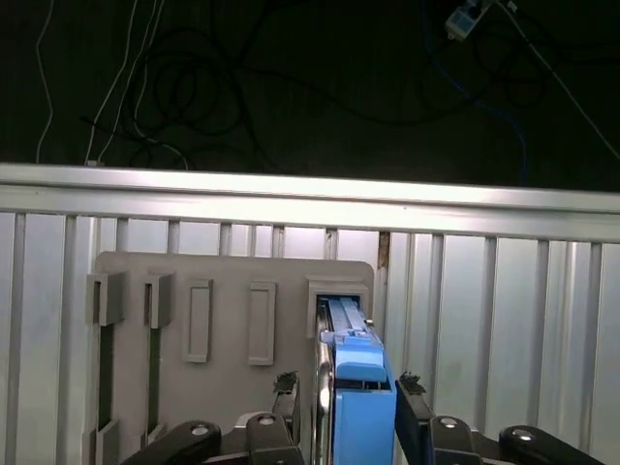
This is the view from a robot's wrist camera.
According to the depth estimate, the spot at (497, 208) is 11 inches from the camera.
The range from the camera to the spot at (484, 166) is 44 inches.
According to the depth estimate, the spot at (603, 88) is 43 inches from the camera.
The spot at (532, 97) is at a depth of 43 inches.
